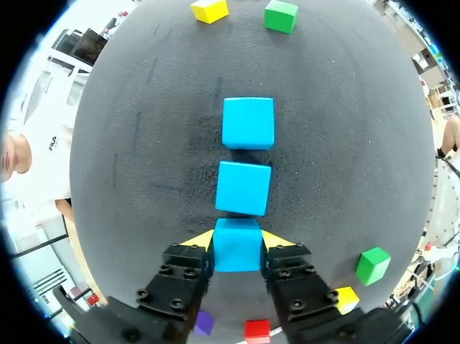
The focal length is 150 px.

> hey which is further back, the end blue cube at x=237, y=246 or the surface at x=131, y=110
The surface at x=131, y=110
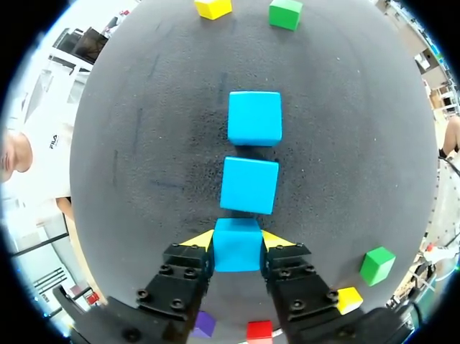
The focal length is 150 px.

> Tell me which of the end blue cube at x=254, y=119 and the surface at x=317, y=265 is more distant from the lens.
The surface at x=317, y=265
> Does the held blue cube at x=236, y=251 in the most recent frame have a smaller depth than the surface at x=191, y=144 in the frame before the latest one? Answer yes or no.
Yes
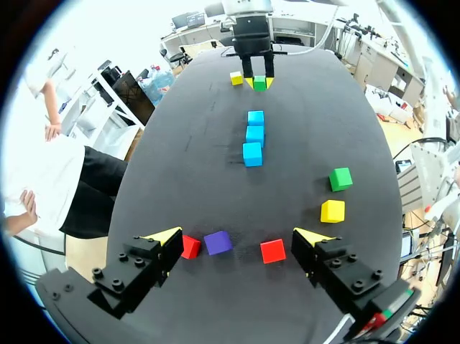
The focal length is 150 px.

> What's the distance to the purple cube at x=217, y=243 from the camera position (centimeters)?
~19.8 cm
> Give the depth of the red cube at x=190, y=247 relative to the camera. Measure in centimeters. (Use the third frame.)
~20.0 cm
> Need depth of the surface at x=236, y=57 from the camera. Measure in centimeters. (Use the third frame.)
~48.0 cm
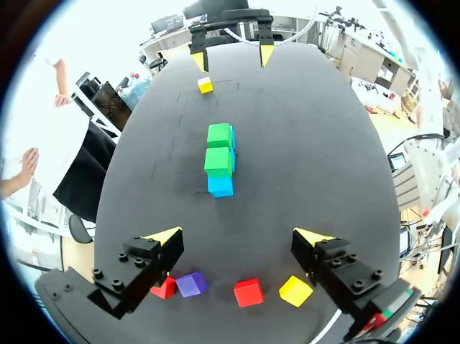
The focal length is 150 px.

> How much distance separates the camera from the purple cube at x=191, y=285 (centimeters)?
~15.4 cm
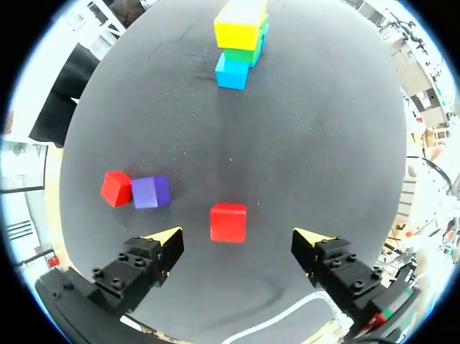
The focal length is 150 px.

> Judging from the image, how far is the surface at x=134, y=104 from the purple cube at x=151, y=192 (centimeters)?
~12.7 cm
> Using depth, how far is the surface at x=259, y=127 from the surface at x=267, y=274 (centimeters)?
~17.7 cm
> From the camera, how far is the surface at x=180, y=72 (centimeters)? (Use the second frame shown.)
~11.4 cm
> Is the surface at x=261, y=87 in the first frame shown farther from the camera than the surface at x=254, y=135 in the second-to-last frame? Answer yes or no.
No
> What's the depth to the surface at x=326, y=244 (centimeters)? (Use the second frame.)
~10.8 cm
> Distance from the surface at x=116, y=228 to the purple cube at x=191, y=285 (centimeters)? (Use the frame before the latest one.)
~21.1 cm
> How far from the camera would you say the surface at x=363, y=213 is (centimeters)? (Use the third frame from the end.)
~19.5 cm
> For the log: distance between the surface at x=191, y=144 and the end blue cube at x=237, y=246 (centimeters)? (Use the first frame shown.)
~8.7 cm
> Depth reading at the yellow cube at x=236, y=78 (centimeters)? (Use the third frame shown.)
~36.3 cm
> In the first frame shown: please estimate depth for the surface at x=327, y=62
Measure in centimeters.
~10.0 cm
